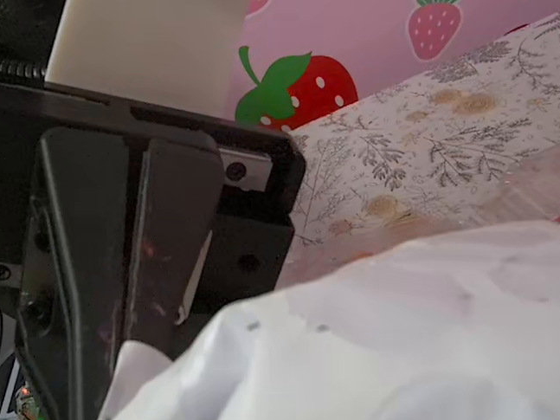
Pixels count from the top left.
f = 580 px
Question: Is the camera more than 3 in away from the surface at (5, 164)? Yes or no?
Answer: Yes

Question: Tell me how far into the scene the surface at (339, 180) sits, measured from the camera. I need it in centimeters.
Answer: 59.5 cm

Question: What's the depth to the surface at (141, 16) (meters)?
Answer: 0.137 m

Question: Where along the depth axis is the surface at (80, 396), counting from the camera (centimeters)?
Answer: 9.8 cm

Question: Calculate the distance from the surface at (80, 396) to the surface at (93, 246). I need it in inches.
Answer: 1.2 in

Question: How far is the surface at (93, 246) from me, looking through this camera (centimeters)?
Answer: 11.6 cm

